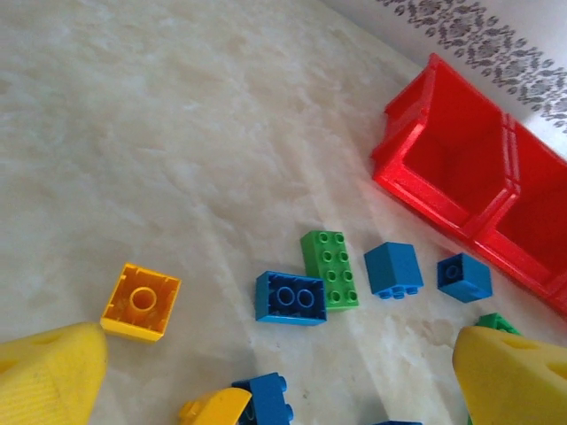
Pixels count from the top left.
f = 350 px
Starting at the orange brick at (x=142, y=301) in the picture, which horizontal direction leads toward the studded green brick at (x=330, y=268), left or right? Answer: Right
If the gripper sweeps from the far right of the camera view to the far left, does it pass the orange brick at (x=142, y=301) before or after passing its current position? Answer: After
